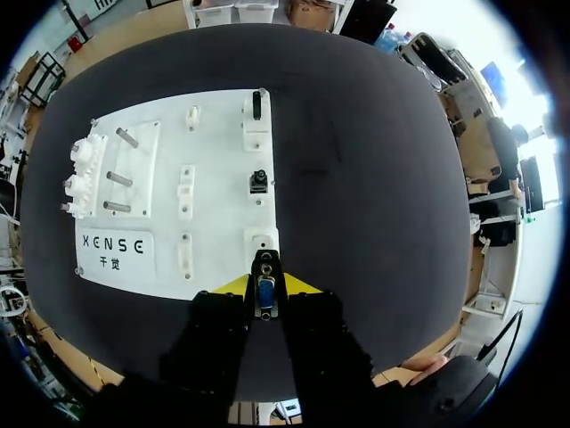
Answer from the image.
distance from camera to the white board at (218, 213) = 0.19 m
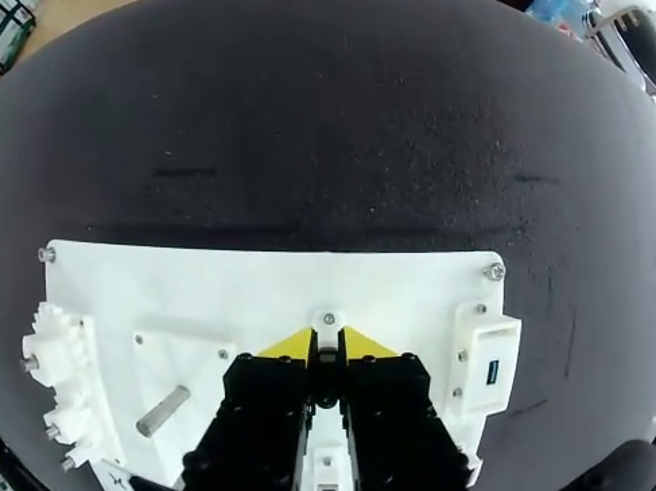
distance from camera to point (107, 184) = 0.13 m
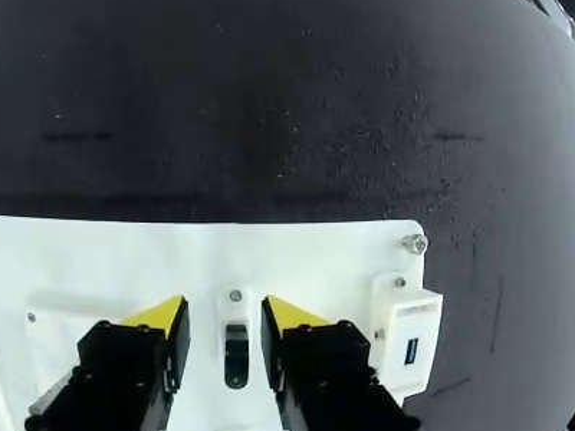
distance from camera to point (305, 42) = 0.14 m
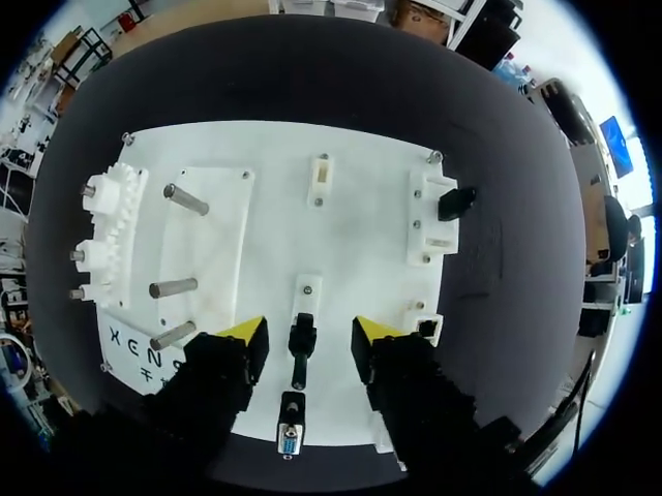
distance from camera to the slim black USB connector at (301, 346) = 0.10 m
